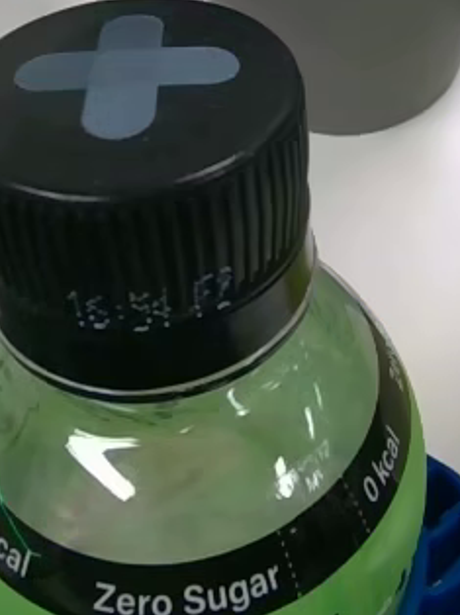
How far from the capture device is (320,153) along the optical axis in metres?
0.50

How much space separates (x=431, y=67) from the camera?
1.475 ft

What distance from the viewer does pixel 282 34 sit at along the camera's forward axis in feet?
1.33

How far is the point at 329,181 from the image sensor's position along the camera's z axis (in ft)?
1.63

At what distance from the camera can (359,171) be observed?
495mm

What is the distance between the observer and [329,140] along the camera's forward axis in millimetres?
507

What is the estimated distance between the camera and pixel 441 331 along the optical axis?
0.45 m

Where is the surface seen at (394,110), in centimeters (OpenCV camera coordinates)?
(10.4, -12.4, 47.9)

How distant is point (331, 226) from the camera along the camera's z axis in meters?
0.49

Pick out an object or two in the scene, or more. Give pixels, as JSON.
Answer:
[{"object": "bottle", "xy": [175, 441]}]
